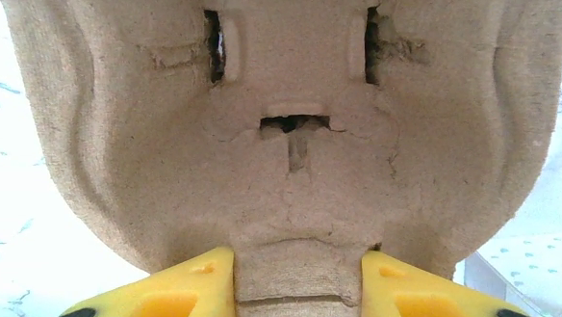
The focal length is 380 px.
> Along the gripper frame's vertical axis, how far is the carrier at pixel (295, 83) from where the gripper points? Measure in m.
0.04 metres up.
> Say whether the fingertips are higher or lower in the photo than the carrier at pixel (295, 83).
Lower.
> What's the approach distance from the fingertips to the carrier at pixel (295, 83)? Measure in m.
Approximately 0.03 metres.
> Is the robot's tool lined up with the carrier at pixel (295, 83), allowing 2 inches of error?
Yes
